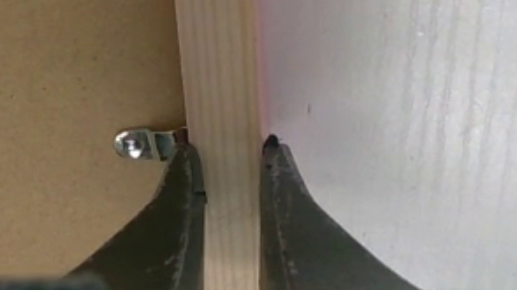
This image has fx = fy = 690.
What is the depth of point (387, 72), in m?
0.154
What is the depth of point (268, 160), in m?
0.132
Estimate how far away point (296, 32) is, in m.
0.152
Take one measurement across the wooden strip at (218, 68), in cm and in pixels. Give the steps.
Actual size ≈ 1.6 cm
Opposite edges: (181, 71), (256, 65)
Apparent size = √((256 − 181)² + (71 − 65)²) = 75 px
